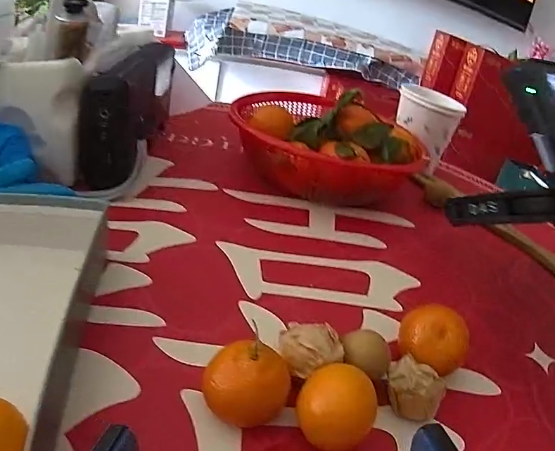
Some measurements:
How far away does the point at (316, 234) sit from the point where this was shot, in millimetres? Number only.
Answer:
299
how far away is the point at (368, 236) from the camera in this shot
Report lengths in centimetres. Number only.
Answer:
31.2
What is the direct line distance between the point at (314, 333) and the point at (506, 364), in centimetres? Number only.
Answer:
13.4
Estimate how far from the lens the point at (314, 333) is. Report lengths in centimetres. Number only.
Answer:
18.4
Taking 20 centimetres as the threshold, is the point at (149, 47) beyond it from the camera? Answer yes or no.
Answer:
Yes
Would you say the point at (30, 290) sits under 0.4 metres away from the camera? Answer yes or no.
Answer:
Yes
